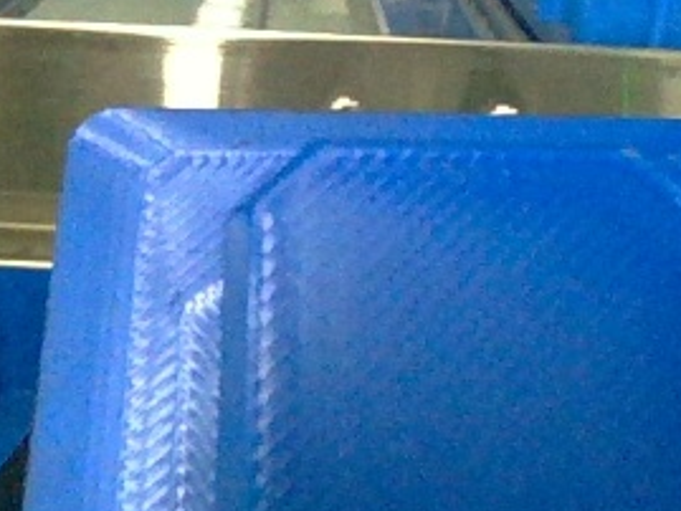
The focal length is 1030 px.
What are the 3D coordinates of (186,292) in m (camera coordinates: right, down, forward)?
(-0.010, 0.002, 0.065)

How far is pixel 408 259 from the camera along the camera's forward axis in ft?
0.215

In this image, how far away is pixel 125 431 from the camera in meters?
0.065

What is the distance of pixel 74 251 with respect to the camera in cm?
6.8

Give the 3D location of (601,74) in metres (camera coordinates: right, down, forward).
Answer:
(0.087, -0.061, 0.346)

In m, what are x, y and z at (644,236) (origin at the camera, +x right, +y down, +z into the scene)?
(0.019, -0.001, 0.065)

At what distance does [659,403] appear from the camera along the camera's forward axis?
0.063m

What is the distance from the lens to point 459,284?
0.214ft

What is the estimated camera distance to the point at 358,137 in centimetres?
6.7

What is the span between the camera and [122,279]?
0.217 feet

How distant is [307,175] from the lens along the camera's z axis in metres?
0.067

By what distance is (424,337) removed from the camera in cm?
6.5
